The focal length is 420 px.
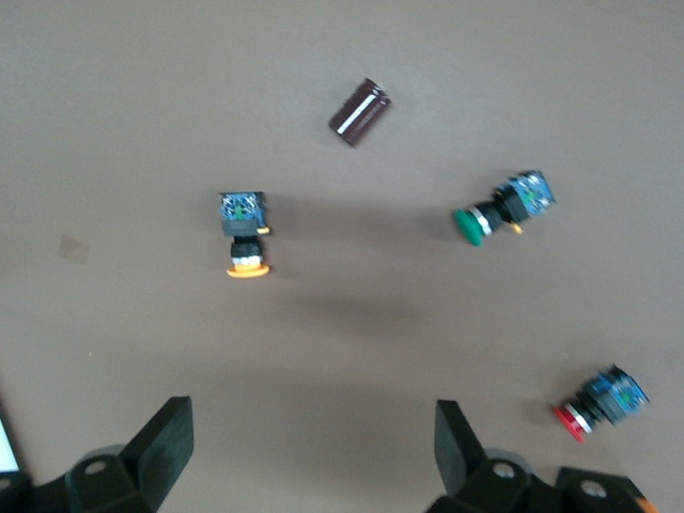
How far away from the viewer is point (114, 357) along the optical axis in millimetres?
447

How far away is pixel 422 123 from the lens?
370mm

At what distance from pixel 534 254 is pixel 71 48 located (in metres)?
0.47

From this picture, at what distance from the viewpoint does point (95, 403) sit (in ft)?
1.52

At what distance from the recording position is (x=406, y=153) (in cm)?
37.7

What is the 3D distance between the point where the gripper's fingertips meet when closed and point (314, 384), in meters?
0.29

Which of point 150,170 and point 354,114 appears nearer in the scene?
point 354,114

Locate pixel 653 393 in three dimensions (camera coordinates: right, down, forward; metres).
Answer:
(0.314, 0.138, 0.416)

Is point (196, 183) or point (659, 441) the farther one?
point (659, 441)

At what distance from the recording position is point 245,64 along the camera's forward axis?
0.37 meters

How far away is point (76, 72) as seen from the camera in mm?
379

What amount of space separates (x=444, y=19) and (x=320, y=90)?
0.12 m

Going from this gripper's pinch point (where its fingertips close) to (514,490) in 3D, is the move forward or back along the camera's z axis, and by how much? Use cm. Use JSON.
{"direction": "back", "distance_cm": 6.6}

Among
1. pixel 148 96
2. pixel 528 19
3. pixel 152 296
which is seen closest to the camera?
pixel 528 19

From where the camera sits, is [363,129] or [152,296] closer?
[363,129]

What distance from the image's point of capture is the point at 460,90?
0.36m

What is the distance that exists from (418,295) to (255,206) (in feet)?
0.58

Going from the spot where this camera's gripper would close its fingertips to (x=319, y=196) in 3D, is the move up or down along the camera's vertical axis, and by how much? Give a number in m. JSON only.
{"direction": "up", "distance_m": 0.118}

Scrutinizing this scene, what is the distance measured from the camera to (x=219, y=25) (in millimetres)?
362

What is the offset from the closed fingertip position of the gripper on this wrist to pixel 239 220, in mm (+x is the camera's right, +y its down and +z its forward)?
(-84, -94, 210)

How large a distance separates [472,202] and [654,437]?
31.8 centimetres

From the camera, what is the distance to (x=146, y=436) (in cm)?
12.1

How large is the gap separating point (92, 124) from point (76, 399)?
303 mm

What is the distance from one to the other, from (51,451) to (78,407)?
0.241 ft

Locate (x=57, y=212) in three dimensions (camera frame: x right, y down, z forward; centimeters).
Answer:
(-28.9, -4.6, 41.2)

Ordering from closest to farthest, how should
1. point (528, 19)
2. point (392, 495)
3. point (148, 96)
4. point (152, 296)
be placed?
point (528, 19) → point (148, 96) → point (152, 296) → point (392, 495)

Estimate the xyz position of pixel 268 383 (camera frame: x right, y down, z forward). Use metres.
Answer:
(-0.081, 0.134, 0.442)
